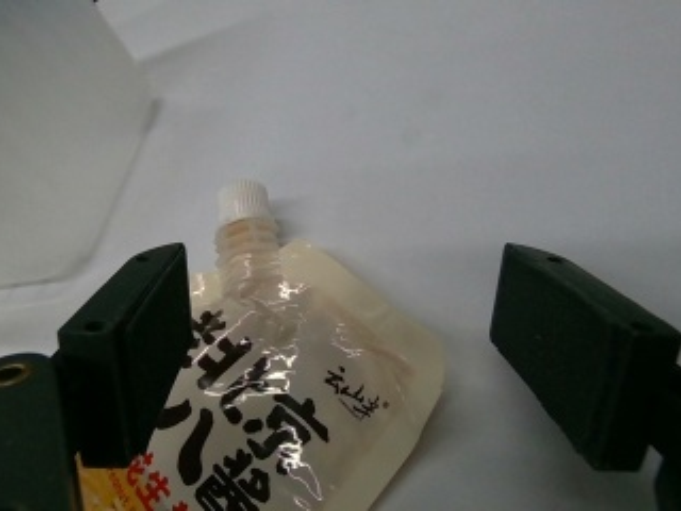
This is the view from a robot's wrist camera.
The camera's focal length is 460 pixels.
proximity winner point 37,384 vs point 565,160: Point 37,384.
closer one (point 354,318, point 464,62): Point 354,318.
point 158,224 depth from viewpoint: 7.7 inches.
